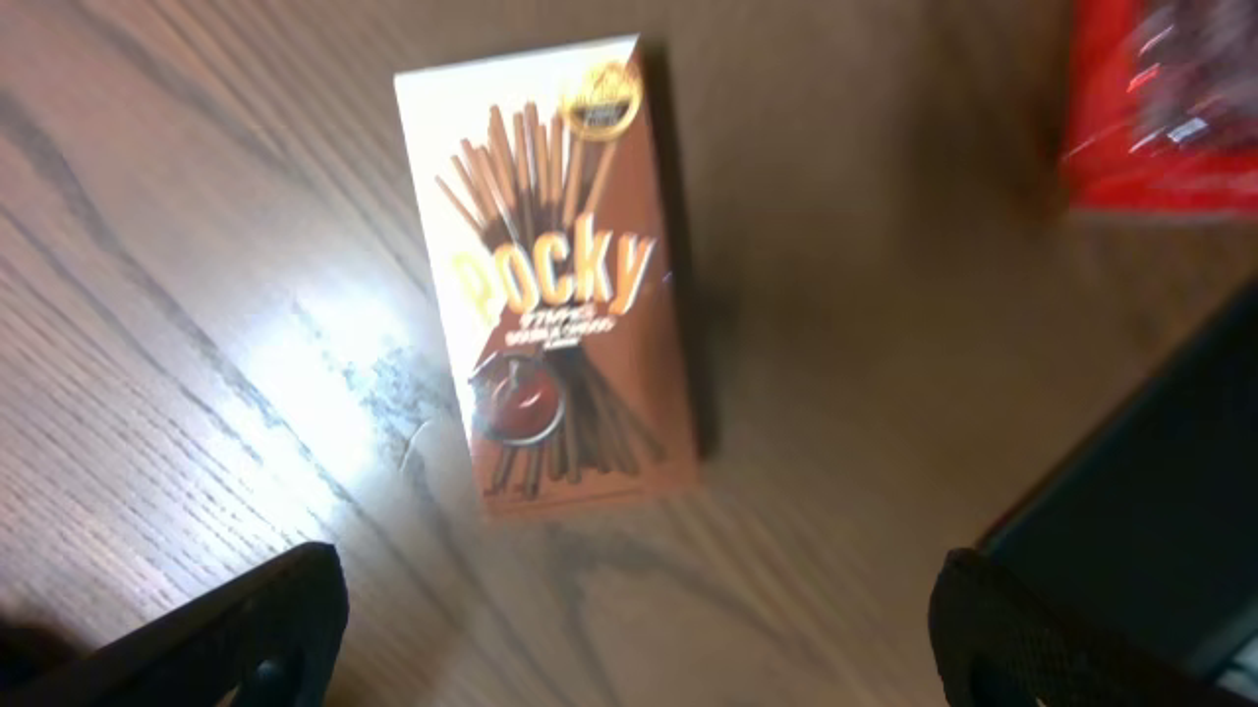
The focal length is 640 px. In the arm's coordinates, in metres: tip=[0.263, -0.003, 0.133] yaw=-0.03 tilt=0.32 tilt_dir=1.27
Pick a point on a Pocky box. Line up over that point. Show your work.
Pocky box: pixel (525, 124)
Spot straight below the gripper: (600, 405)
Error right in the picture ≈ -0.023 m
Error up in the picture ≈ 0.088 m
Picture right, in the arm's axes = (cos(yaw), sin(yaw)) = (cos(-0.03), sin(-0.03)) = (1.000, -0.030)
Picture up, in the arm's axes = (-sin(yaw), cos(yaw)) = (0.030, 1.000)
Move = error right × picture right + error up × picture up = -0.023 × (1.000, -0.030) + 0.088 × (0.030, 1.000) = (-0.020, 0.089) m
Target = tip + move = (0.263, -0.003) + (-0.020, 0.089) = (0.243, 0.086) m
Length of the move = √((-0.020)² + 0.089²) = 0.091 m
Lined up already (within 0.02 m)? 0.091 ≥ 0.02, so no
